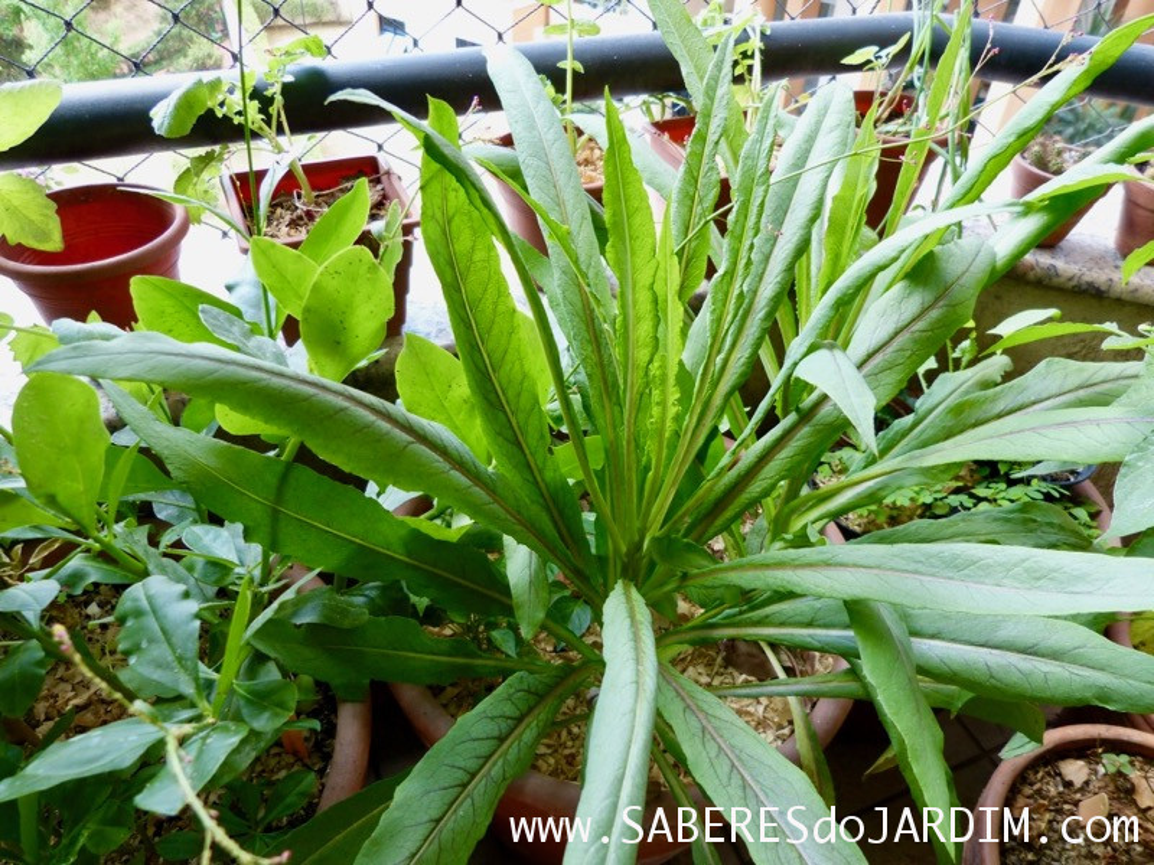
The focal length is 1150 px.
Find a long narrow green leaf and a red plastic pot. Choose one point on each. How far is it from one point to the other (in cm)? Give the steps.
Long narrow green leaf: pixel (319, 424), depth ~ 51.2 cm
Red plastic pot: pixel (325, 183), depth ~ 92.1 cm
Difference across the image ~ 21.3 cm
Depth difference = 92.1 - 51.2 = 40.9 cm
Total distance = sqrt(difference across the image**2 + depth difference**2) = sqrt(21.3**2 + 40.9**2) = 46.1 cm
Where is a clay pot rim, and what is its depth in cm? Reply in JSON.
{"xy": [535, 779], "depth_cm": 66.0}
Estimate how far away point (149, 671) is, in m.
0.504
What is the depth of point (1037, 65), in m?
1.017
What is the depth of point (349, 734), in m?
0.669
